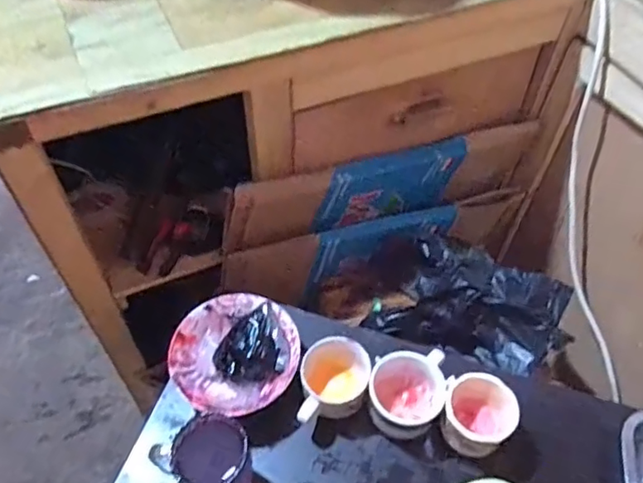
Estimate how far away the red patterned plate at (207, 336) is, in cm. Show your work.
Edges: (167, 354), (300, 354)
True size ~ 16.4 cm
Apparent size = 300 - 167 = 133 px
Focal length ~ 560 px
Depth = focal length * true size / apparent size = 560 * 16.4 / 133 = 69.1 cm
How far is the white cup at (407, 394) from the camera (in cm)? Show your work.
Edges: (406, 350), (406, 440)
True size ~ 10.6 cm
Apparent size = 440 - 350 = 90 px
Depth = focal length * true size / apparent size = 560 * 10.6 / 90 = 66.0 cm
